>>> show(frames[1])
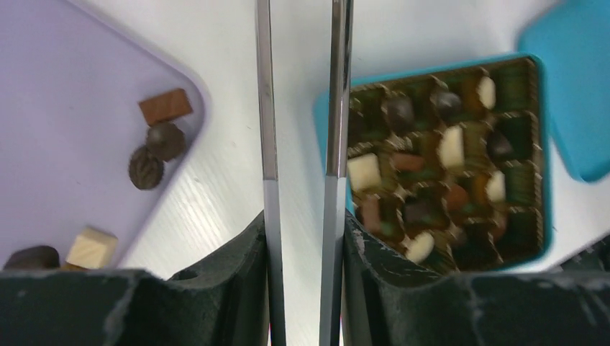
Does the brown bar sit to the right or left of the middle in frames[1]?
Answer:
Left
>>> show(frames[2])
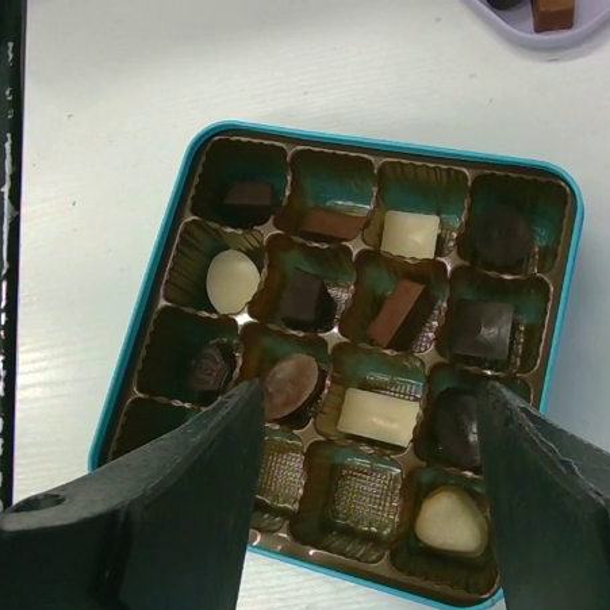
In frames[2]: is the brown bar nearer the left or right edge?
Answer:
Right
